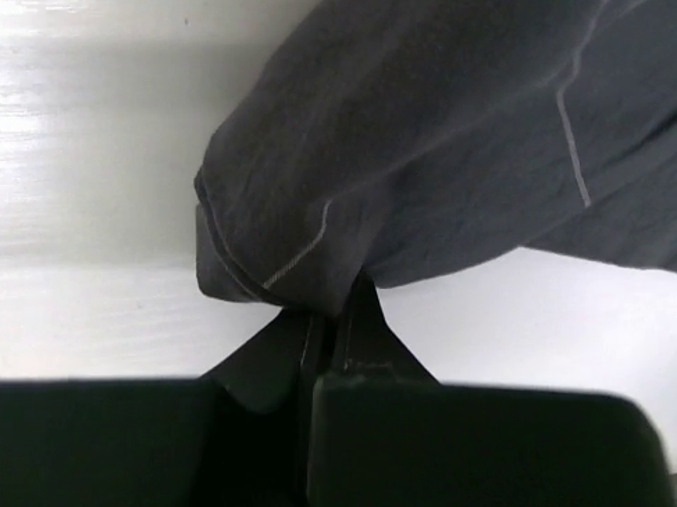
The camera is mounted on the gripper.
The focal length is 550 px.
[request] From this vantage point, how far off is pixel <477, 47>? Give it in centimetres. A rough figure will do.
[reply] Roughly 8 centimetres
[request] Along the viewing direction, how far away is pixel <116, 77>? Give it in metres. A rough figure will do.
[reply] Roughly 0.10 metres
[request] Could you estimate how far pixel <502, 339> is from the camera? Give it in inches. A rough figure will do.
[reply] Roughly 8 inches
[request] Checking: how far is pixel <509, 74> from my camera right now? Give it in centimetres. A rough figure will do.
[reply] Roughly 9 centimetres
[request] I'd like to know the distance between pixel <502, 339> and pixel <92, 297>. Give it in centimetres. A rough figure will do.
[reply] Roughly 14 centimetres
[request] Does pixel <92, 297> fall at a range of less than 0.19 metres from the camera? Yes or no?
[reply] Yes
